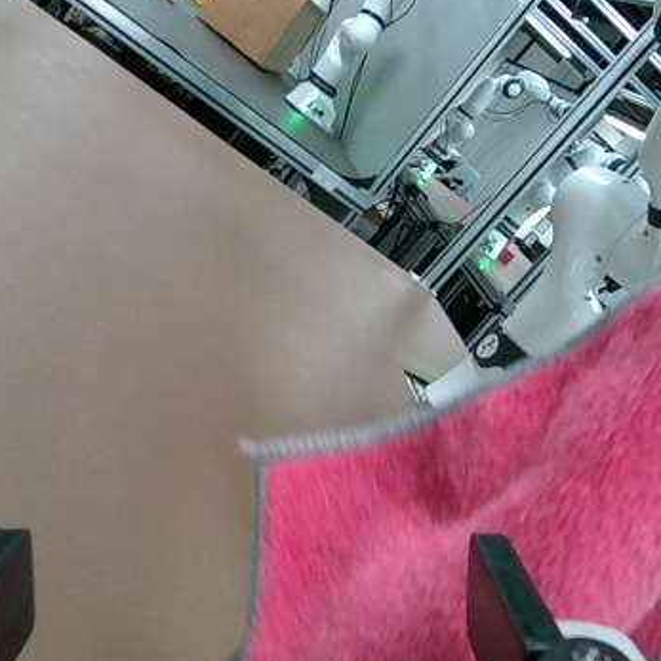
### From the wrist cam's point of view, where is the towel at 614,456 relative to the gripper's aim, horizontally and vertically (cm)?
8.7cm right and 1.5cm up, roughly.

### remaining TCP advance to the towel at 614,456 (cm)?
1.7cm forward.

